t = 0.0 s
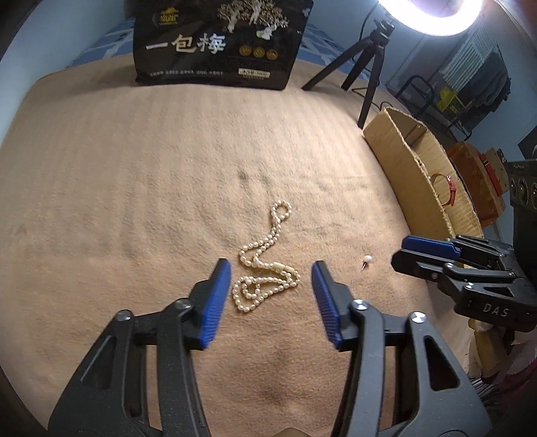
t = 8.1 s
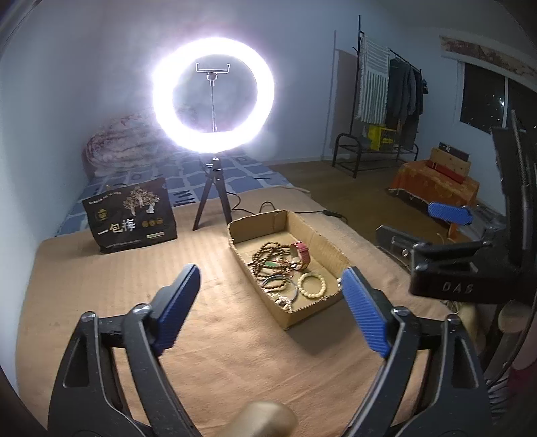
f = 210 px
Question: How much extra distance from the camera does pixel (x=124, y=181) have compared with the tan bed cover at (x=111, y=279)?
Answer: 48.8 cm

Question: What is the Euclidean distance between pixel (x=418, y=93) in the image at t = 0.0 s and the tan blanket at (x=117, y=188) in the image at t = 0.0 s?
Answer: 214.9 cm

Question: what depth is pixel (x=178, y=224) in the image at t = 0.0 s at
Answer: 15.6 cm

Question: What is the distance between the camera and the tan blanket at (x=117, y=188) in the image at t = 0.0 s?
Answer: 14.9 cm

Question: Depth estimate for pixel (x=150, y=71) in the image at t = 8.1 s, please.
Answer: 104.4 cm

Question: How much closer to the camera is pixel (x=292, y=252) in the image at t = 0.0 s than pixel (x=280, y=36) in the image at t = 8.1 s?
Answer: 122.2 cm

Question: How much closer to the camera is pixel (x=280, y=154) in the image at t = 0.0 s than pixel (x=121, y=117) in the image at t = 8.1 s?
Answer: 60.3 cm

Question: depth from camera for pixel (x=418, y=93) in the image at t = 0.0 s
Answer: 127.4 cm

